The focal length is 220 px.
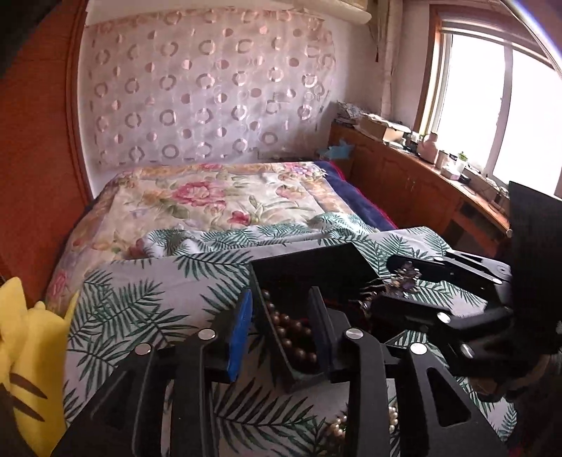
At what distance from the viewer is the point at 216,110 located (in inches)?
62.19

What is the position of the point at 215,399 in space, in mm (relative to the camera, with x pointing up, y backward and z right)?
(-146, -151, -60)

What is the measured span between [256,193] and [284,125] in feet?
3.888

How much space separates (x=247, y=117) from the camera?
1.717 m

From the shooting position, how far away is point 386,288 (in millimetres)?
145

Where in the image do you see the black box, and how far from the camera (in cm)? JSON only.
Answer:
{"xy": [316, 261], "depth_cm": 24.3}

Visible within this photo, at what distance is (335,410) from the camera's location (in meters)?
0.153

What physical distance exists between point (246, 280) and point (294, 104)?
1.985 meters

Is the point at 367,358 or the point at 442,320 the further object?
the point at 442,320

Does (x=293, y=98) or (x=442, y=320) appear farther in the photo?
(x=293, y=98)

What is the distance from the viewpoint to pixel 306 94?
1702 millimetres

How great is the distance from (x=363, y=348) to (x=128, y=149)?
215.3 cm

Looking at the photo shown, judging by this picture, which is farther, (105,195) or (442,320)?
(105,195)

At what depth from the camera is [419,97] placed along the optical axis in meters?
1.331

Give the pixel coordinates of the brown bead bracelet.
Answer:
(293, 333)

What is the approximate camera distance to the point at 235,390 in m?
0.162

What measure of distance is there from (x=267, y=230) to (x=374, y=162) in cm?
128.5

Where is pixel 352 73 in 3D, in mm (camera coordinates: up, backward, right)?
(1708, -1650, 733)

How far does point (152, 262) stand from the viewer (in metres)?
0.265
